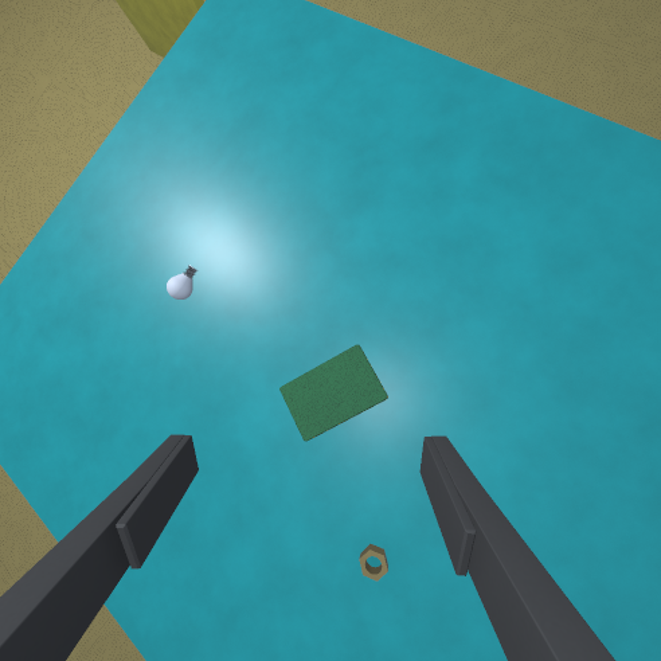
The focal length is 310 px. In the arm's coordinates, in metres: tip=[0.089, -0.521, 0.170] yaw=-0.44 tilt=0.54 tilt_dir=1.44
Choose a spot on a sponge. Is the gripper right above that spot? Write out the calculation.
Sponge: pixel (333, 392)
Spot straight below the gripper: (368, 415)
Error right in the picture ≈ -0.033 m
Error up in the picture ≈ 0.024 m
Picture right, in the arm's axes = (cos(yaw), sin(yaw)) = (cos(-0.44), sin(-0.44)) = (0.905, -0.426)
Picture up, in the arm's axes = (-sin(yaw), cos(yaw)) = (0.426, 0.905)
Move = error right · picture right + error up · picture up = -0.033 · (0.905, -0.426) + 0.024 · (0.426, 0.905) = (-0.020, 0.036) m
New position = tip + move = (0.089, -0.521) + (-0.020, 0.036) = (0.069, -0.485) m
Distance to move = √((-0.020)² + 0.036²) = 0.041 m
Lined up (within 0.02 m)? 0.041 ≥ 0.02, so no
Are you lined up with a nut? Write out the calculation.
Nut: pixel (370, 570)
Spot straight below the gripper: (368, 415)
Error right in the picture ≈ 0.001 m
Error up in the picture ≈ -0.154 m
Picture right, in the arm's axes = (cos(yaw), sin(yaw)) = (cos(-0.44), sin(-0.44)) = (0.905, -0.426)
Picture up, in the arm's axes = (-sin(yaw), cos(yaw)) = (0.426, 0.905)
Move = error right · picture right + error up · picture up = 0.001 · (0.905, -0.426) + (-0.154) · (0.426, 0.905) = (-0.065, -0.140) m
New position = tip + move = (0.089, -0.521) + (-0.065, -0.140) = (0.024, -0.661) m
Distance to move = √((-0.065)² + (-0.140)²) = 0.154 m
Lined up (within 0.02 m)? 0.154 ≥ 0.02, so no
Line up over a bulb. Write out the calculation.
Bulb: pixel (182, 284)
Spot straight below the gripper: (368, 415)
Error right in the picture ≈ -0.230 m
Error up in the picture ≈ 0.162 m
Picture right, in the arm's axes = (cos(yaw), sin(yaw)) = (cos(-0.44), sin(-0.44)) = (0.905, -0.426)
Picture up, in the arm's axes = (-sin(yaw), cos(yaw)) = (0.426, 0.905)
Move = error right · picture right + error up · picture up = -0.230 · (0.905, -0.426) + 0.162 · (0.426, 0.905) = (-0.139, 0.245) m
New position = tip + move = (0.089, -0.521) + (-0.139, 0.245) = (-0.050, -0.276) m
Distance to move = √((-0.139)² + 0.245²) = 0.282 m
Already lined up (within 0.02 m)? 0.282 ≥ 0.02, so no
